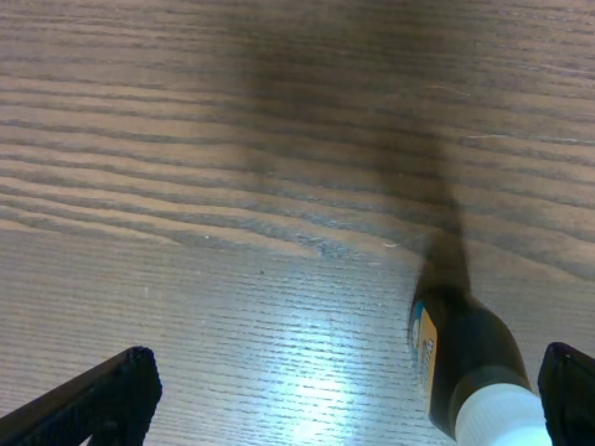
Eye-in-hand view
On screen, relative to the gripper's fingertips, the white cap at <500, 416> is lower.
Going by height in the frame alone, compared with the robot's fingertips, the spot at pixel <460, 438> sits lower.
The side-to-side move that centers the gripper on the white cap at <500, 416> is 0.042 m to the right.
